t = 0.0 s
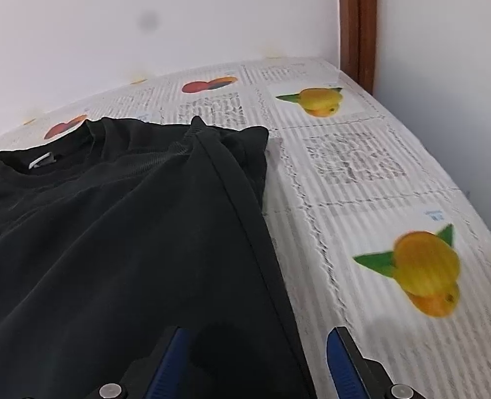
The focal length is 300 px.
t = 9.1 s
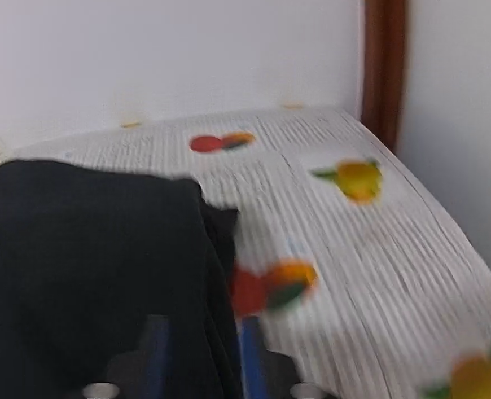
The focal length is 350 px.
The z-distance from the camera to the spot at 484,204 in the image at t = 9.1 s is 37.0 centimeters.
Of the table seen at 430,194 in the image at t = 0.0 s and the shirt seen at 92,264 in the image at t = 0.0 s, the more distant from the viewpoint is the table.
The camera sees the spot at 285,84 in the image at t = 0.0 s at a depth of 40.5 centimeters.
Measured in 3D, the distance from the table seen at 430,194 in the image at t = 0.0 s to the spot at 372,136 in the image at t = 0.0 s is 9.2 centimeters.
